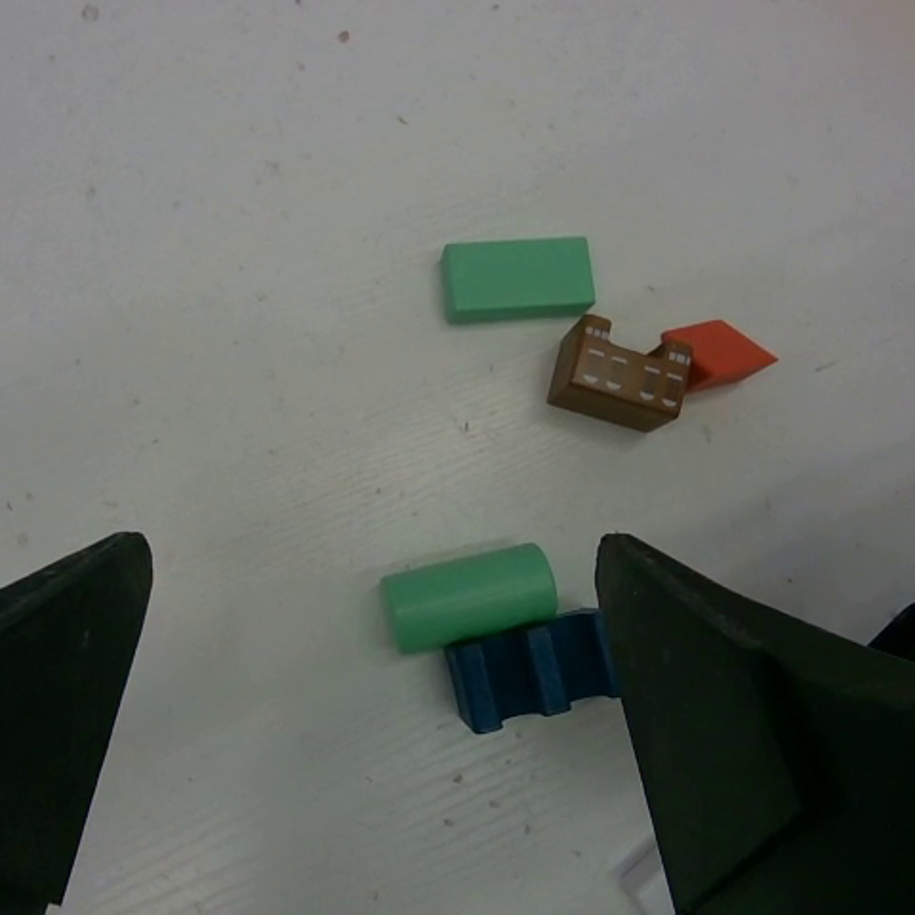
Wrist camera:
If the red block at (727,357) were shoved straight away from the blue notched block at (544,666), which way would it slide in the camera's view, right or left?
right
If the photo is revealed on screen with a downward wipe, which of the red block at (727,357) or the blue notched block at (544,666) shows up first?
the red block
If the red block at (727,357) tows the green cylinder at (502,589) behind it, which way is the pair heading in the image, right or left?
right
From the camera's view, which way would the green block at (540,277) have to be slid to move it toward the gripper, right or left?
left
